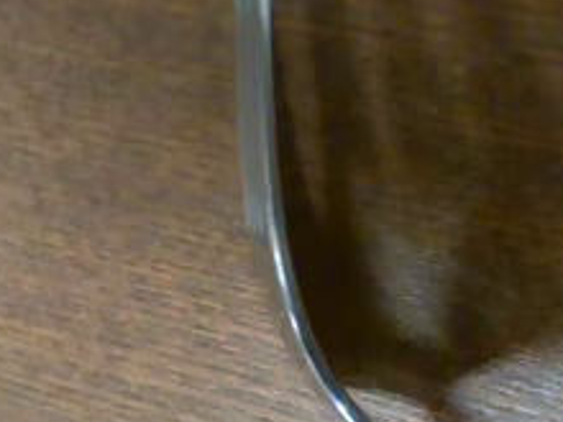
The picture puts the spot at pixel <239, 144> at a depth of 4.8 inches.
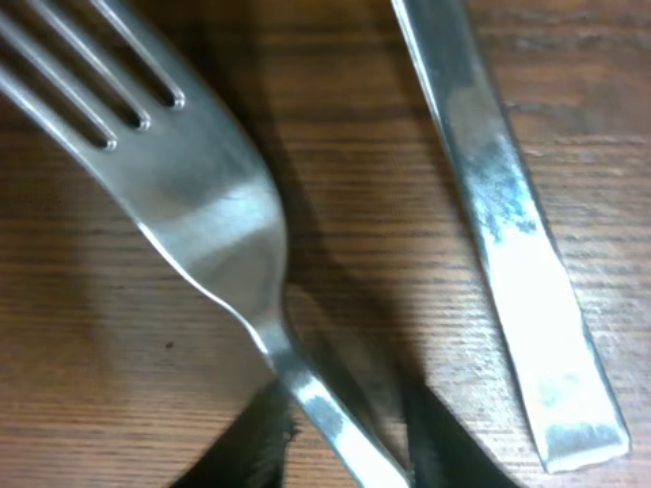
The picture puts the spot at pixel <77, 288> at a depth of 3.6 inches.
